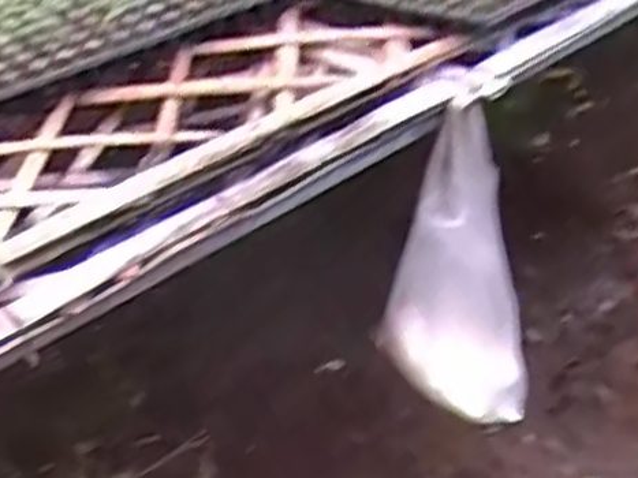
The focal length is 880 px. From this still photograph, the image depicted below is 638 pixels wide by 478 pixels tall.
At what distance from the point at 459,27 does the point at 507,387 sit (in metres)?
0.444

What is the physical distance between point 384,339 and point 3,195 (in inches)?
23.08

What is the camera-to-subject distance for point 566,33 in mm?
1063

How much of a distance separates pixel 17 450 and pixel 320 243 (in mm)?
669

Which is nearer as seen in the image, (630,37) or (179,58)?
(179,58)

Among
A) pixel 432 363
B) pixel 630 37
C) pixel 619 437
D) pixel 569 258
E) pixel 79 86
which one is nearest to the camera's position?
pixel 79 86

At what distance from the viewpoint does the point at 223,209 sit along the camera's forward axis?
76.6 centimetres

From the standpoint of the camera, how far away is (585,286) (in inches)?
74.18

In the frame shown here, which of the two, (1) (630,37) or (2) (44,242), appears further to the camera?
(1) (630,37)

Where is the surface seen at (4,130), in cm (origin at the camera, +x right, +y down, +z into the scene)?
(-34.7, -12.0, 96.4)

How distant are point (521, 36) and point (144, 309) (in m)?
0.999

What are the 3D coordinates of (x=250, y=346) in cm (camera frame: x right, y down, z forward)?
(-13.1, 20.6, 169.2)

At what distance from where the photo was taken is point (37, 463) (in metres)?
1.569

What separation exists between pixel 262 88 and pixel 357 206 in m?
0.693

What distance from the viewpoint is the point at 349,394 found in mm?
1679

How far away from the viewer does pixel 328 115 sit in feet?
2.910

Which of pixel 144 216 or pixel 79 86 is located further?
pixel 79 86

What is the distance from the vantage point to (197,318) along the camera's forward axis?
5.562 feet

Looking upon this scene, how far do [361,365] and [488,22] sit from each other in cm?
86.3

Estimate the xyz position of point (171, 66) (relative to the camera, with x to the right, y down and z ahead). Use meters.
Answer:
(-0.172, -0.202, 1.025)

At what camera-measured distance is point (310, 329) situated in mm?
1693

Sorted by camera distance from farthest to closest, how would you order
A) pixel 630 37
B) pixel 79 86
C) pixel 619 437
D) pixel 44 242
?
pixel 630 37 > pixel 619 437 > pixel 79 86 > pixel 44 242

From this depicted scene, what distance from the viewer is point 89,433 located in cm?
163.9
